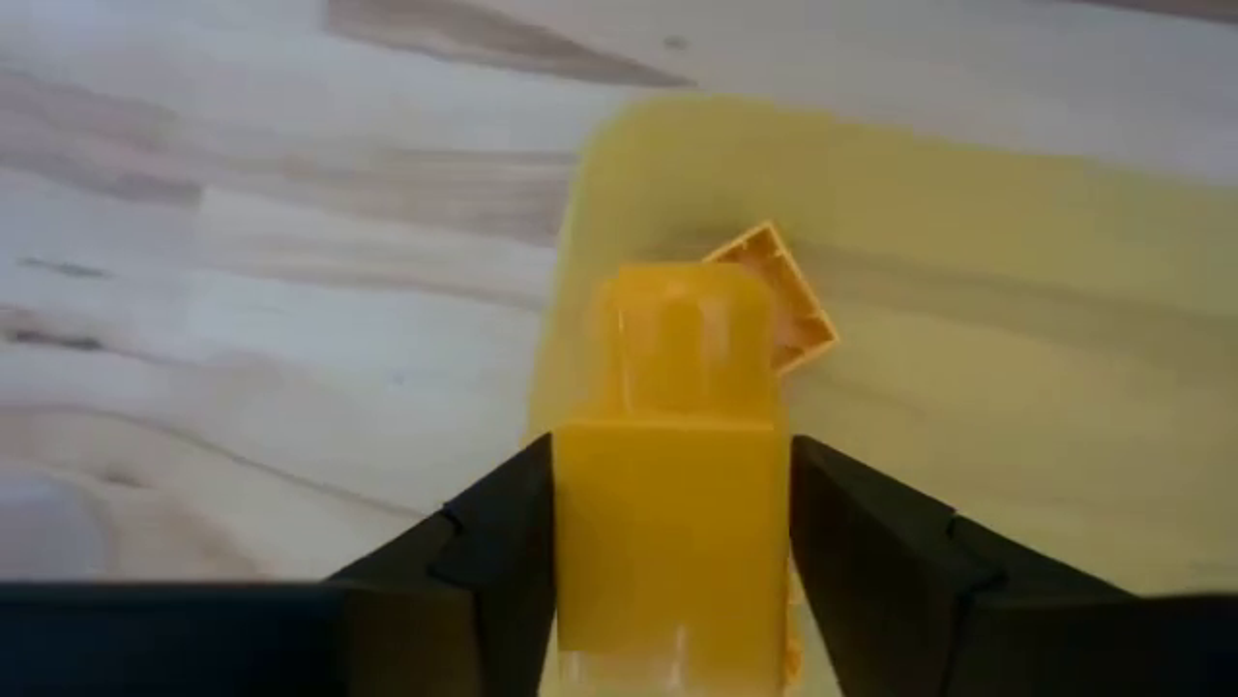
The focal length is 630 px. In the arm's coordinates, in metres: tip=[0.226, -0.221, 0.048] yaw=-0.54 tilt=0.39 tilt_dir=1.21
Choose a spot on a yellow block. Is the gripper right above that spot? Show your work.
Yellow block: at (676, 486)
Going straight down, the gripper lands at: (679, 458)
Gap right in the picture: about 0.000 m
Gap up in the picture: about -0.001 m
Picture right, in the arm's axes = (cos(yaw), sin(yaw)) = (cos(-0.54), sin(-0.54)) = (0.858, -0.514)
Picture up, in the arm's axes = (-sin(yaw), cos(yaw)) = (0.514, 0.858)
Move = gap right * picture right + gap up * picture up = 0.000 * (0.858, -0.514) + (-0.001) * (0.514, 0.858) = (-0.001, -0.001) m
Target = tip + move = (0.226, -0.221) + (-0.001, -0.001) = (0.225, -0.222) m
Length of the move = sqrt((-0.001)^2 + (-0.001)^2) = 0.001 m
Lined up (within 0.02 m)? 0.001 < 0.02, so yes
